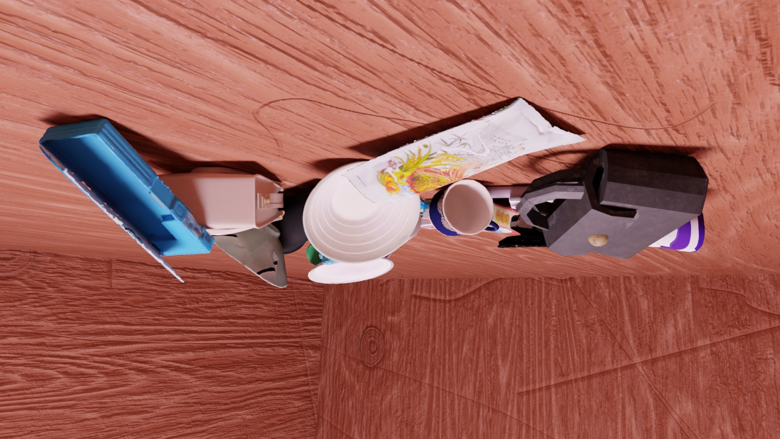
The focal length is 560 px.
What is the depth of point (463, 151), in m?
0.65
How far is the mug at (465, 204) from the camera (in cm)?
90.4
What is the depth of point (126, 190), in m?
0.67
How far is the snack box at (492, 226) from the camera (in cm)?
103.5
